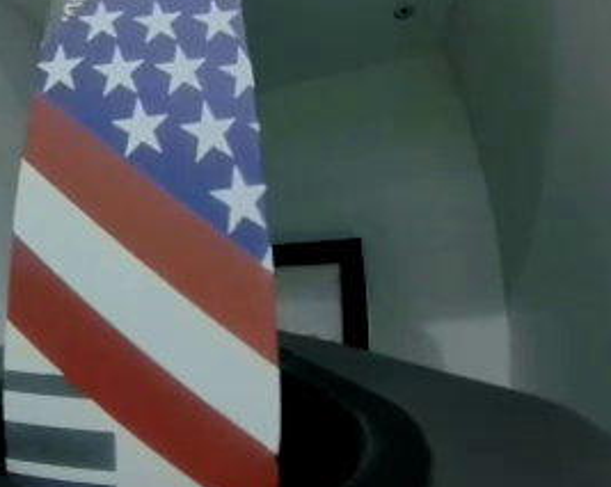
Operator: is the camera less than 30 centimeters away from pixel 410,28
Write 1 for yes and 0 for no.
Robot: 1
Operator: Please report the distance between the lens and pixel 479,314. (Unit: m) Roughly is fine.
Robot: 0.24 meters
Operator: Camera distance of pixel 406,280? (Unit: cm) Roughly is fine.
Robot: 24 centimeters
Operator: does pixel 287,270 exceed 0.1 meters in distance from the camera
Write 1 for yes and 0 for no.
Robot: 1
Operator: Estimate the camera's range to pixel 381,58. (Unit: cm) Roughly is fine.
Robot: 25 centimeters
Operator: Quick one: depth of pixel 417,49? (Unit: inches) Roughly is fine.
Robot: 10 inches
